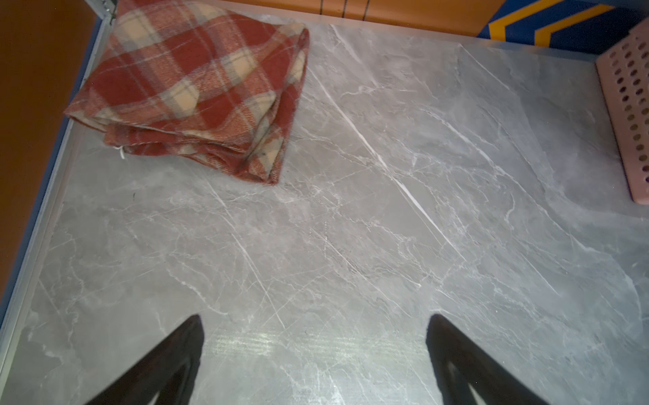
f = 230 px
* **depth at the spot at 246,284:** 264 millimetres.
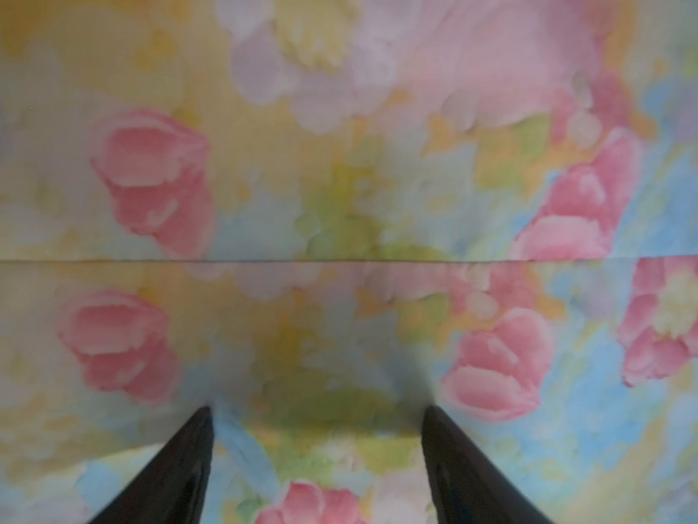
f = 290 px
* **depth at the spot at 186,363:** 84 millimetres.
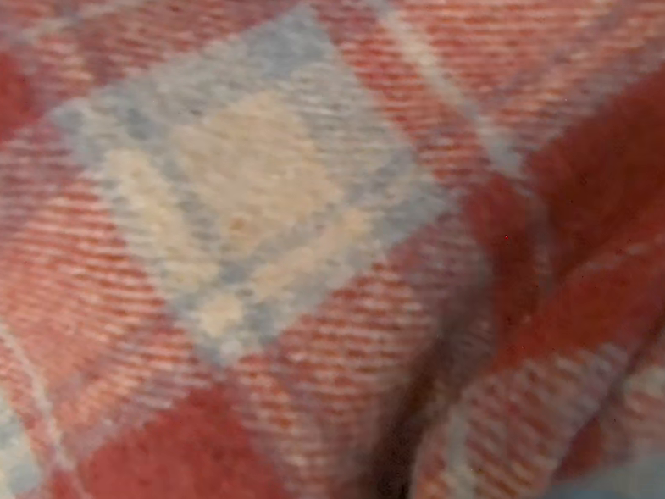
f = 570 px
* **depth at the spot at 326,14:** 81 millimetres.
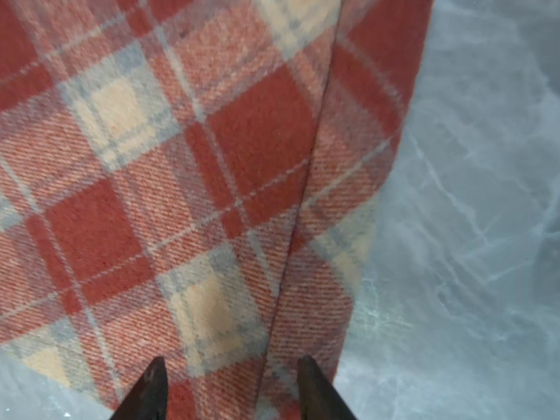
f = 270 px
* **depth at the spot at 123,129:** 111 millimetres.
